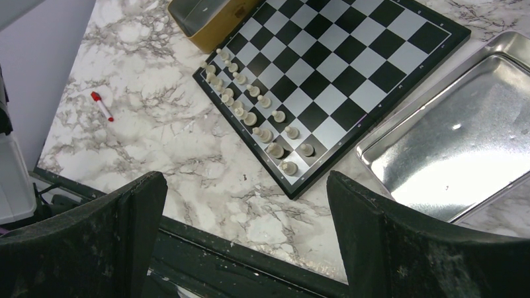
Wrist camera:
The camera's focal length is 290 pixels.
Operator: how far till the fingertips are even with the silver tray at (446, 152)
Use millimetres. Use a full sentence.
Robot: Only counting the approach direction, the silver tray at (446, 152) is forward of the fingertip plane by 107 mm.
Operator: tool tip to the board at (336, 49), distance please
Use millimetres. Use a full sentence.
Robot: Measured at the fingertips, my distance to the board at (336, 49) is 299 mm.
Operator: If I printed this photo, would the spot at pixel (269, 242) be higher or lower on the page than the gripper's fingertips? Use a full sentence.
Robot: In the photo, the spot at pixel (269, 242) appears lower than the gripper's fingertips.
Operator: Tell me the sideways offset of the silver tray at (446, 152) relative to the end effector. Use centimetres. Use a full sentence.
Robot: Seen from the wrist camera, the silver tray at (446, 152) is offset from the fingertips by 21.4 cm right.
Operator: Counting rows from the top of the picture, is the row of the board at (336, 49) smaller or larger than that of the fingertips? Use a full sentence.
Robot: The row number is smaller for the board at (336, 49).
